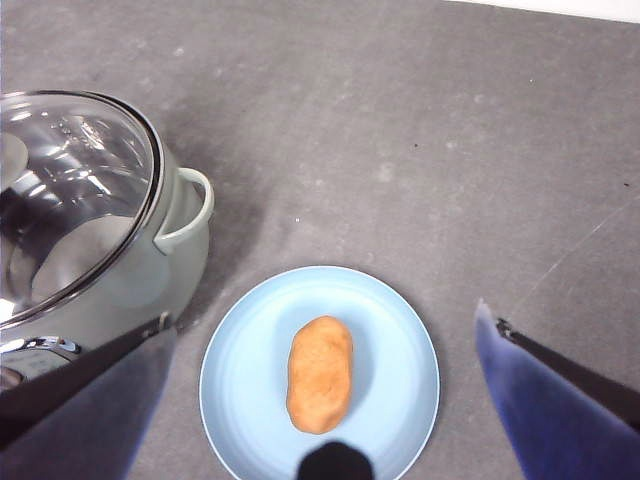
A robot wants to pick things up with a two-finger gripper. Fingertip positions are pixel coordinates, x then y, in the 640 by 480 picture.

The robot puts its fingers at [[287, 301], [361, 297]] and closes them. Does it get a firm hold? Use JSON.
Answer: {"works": false, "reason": "misses"}

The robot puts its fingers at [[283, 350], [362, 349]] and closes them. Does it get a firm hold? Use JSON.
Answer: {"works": true}

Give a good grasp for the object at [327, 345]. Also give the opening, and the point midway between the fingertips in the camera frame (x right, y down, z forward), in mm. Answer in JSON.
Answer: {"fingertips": [[278, 375], [367, 375]], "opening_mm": 73, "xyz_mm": [-5, 113, 371]}

